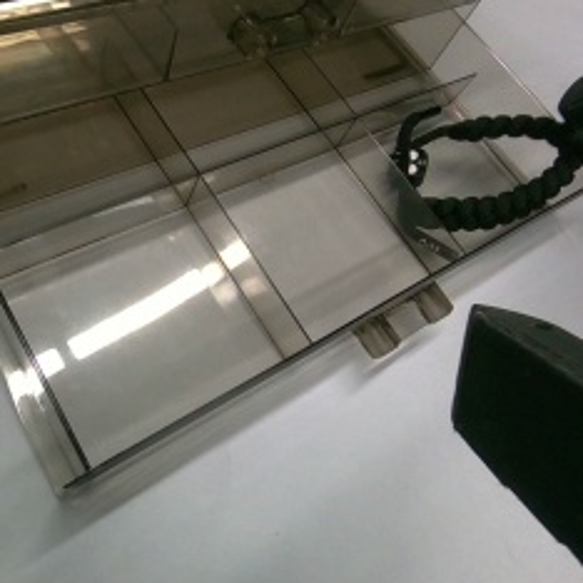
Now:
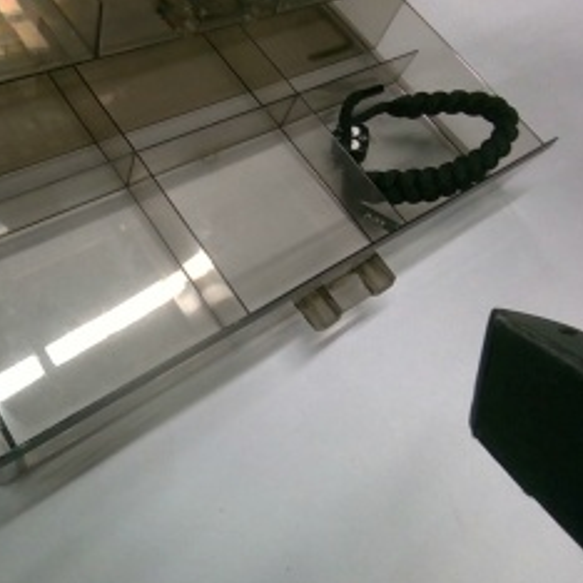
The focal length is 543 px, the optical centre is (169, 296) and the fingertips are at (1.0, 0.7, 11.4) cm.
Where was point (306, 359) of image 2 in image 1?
[360, 384]
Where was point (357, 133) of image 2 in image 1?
[415, 157]
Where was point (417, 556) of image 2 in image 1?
out of view
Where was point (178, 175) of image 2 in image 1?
[235, 195]
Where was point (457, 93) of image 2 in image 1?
[520, 118]
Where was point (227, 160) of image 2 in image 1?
[284, 180]
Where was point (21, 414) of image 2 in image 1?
[94, 437]
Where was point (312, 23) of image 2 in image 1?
[366, 41]
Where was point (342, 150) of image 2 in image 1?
[399, 174]
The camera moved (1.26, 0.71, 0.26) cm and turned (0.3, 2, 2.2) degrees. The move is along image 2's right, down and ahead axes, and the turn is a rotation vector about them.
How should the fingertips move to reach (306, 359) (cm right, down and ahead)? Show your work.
Same point in image 1: (360, 384)
Lens distortion: small
With the camera's turn undone = (360, 384) rotated by (-0.3, -2, -2.2) degrees = (342, 379)
Disparity in x = 342 - 306 = 36 px
Pixels from centre = 342 - 169 = 173 px
Depth = (focal length × move right - pixels from centre × move ahead) / disparity = (543 × 1.26 - 173 × 0.26) / 36 = (684.18 - 44.98) / 36 = 639.2 / 36 = 17.8 cm
Right of the camera = (x - centre x) × depth / focal length = (306 - 169) × 17.8 / 543 = 4.5 cm
Down from the camera = (y - centre y) × depth / focal length = (359 - 296) × 17.8 / 543 = 2.1 cm
From the fingertips = (right, down, depth) - fingertips = (4.5, 2.1, 17.8) - (1.0, 0.7, 11.4) = (3.5, 1.4, 6.4) cm
Between the fingers? no
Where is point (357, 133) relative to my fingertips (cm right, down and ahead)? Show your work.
Same point in image 1: (415, 157)
Lens distortion: small
With the camera's turn undone = (415, 157) rotated by (-0.3, -2, -2.2) degrees = (387, 153)
Disparity in x = 387 - 357 = 30 px
Pixels from centre = 387 - 169 = 218 px
Depth = (focal length × move right - pixels from centre × move ahead) / disparity = (543 × 1.26 - 218 × 0.26) / 30 = (684.18 - 56.68) / 30 = 627.5 / 30 = 20.9 cm
Right of the camera = (x - centre x) × depth / focal length = (357 - 169) × 20.9 / 543 = 7.2 cm
Down from the camera = (y - centre y) × depth / focal length = (133 - 296) × 20.9 / 543 = -6.3 cm
From the fingertips = (right, down, depth) - fingertips = (7.2, -6.3, 20.9) - (1.0, 0.7, 11.4) = (6.2, -7.0, 9.5) cm
Between the fingers? no
